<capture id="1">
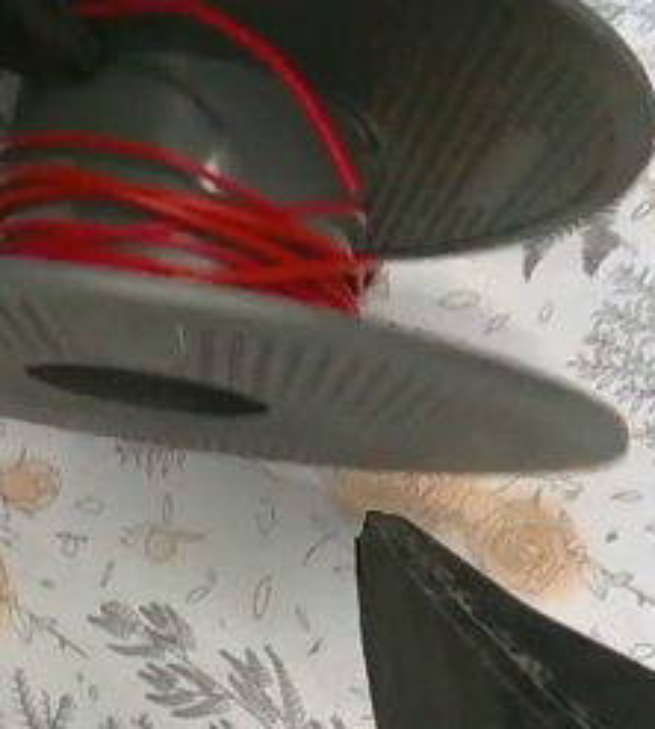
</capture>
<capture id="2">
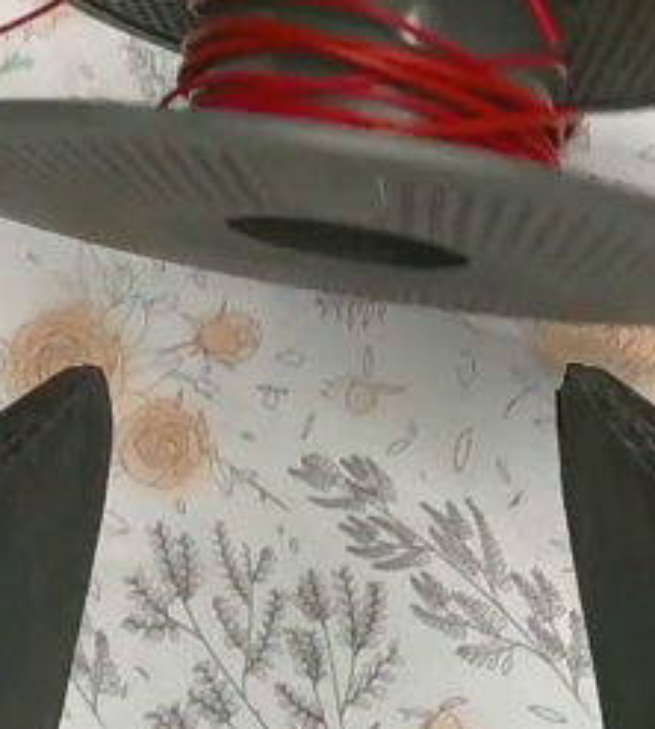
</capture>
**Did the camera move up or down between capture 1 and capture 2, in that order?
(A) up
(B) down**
(B)

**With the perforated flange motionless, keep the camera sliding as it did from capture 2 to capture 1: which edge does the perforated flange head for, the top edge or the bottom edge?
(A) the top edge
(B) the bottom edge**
(B)

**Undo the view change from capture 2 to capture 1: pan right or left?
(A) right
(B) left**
(B)

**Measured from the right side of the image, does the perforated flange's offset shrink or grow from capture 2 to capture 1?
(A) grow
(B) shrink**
(A)

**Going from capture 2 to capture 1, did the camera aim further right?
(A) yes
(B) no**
(A)

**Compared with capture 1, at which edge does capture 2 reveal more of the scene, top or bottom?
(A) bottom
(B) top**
(A)

